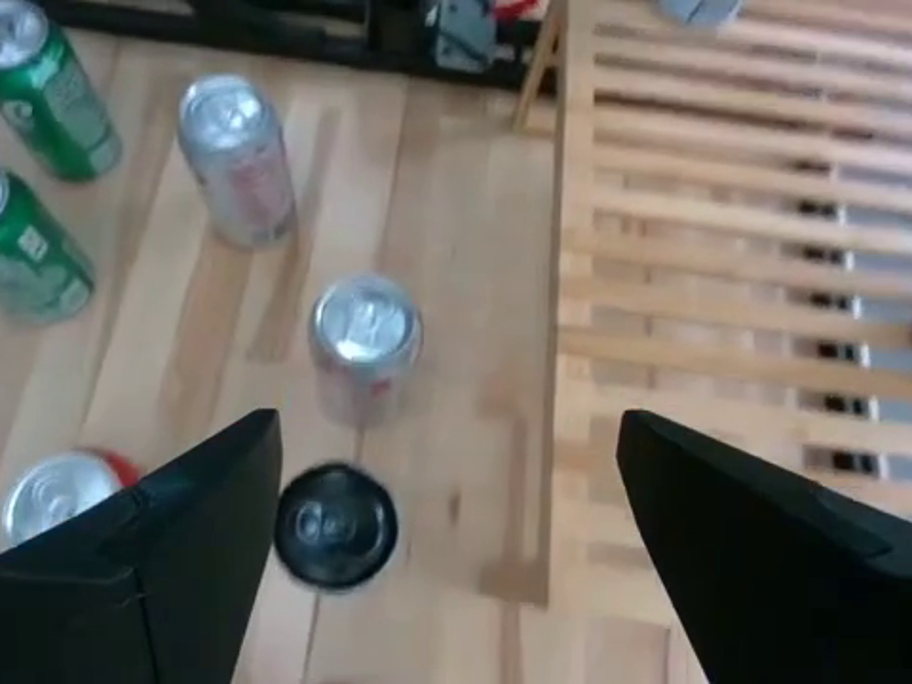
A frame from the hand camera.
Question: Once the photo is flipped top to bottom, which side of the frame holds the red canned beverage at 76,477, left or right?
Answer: left

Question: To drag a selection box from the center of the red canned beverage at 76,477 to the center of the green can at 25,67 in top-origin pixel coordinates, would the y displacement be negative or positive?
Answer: negative

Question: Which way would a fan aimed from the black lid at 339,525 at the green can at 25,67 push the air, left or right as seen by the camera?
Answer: left

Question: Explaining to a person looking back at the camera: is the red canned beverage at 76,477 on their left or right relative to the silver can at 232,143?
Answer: right

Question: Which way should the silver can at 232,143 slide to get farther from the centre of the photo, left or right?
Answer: left

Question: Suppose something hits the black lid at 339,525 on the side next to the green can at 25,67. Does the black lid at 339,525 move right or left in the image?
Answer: right

